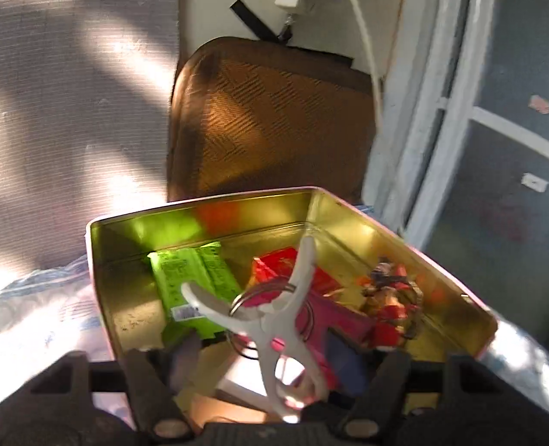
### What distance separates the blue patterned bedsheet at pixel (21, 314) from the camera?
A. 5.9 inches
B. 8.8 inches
B

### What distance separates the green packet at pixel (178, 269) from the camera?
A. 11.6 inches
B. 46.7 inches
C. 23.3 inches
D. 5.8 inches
A

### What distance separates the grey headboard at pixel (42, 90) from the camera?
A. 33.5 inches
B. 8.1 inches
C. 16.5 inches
B

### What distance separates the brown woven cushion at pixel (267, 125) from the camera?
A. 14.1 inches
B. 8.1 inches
A

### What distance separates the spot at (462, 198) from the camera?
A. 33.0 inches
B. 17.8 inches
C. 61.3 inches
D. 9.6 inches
B

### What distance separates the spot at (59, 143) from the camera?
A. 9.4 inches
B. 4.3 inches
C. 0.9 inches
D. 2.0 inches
A

